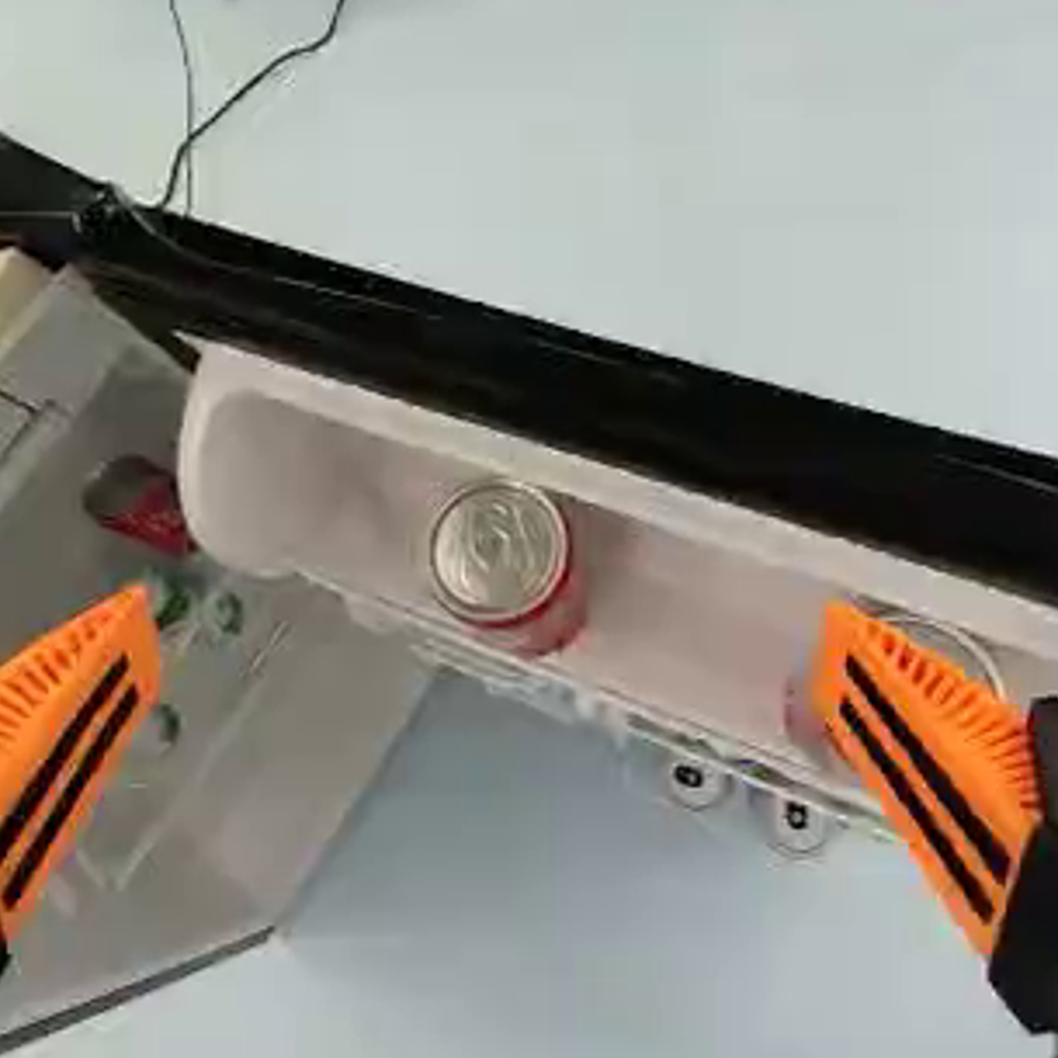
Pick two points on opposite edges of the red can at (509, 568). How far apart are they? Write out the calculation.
Physical size ≈ 5.3 cm
Edges: (435, 586), (577, 553)
Apparent size = sqrt((577 - 435)^2 + (586 - 553)^2) = 146 px
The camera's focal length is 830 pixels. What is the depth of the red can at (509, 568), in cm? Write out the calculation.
Distance = focal length * physical size / apparent size = 830 * 5.3 / 146 = 30.1 cm
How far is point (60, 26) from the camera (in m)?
1.623
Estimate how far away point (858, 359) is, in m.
1.060
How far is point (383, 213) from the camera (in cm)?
129.6
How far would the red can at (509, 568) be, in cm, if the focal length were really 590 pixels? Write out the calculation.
Distance = focal length * physical size / apparent size = 590 * 5.3 / 146 = 21.4 cm
